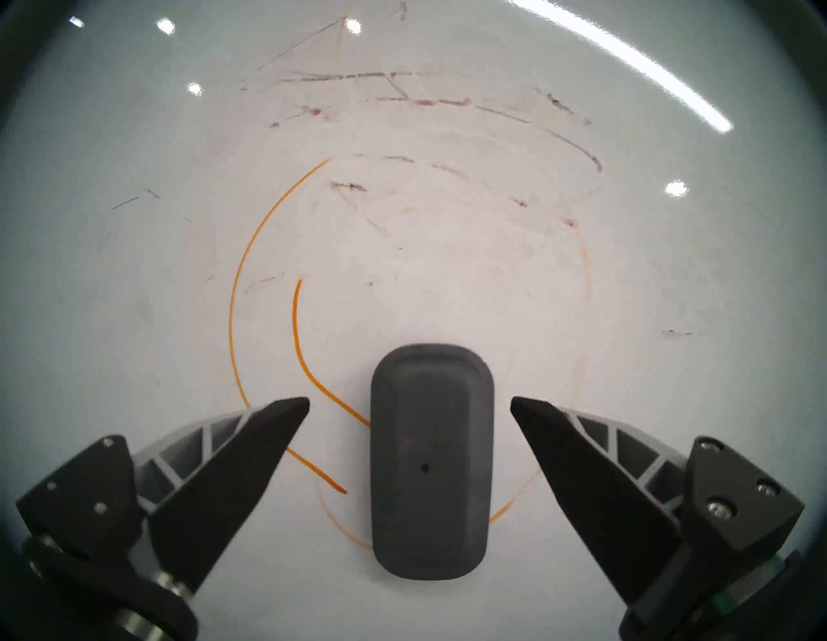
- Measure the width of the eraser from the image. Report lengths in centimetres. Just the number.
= 6.0
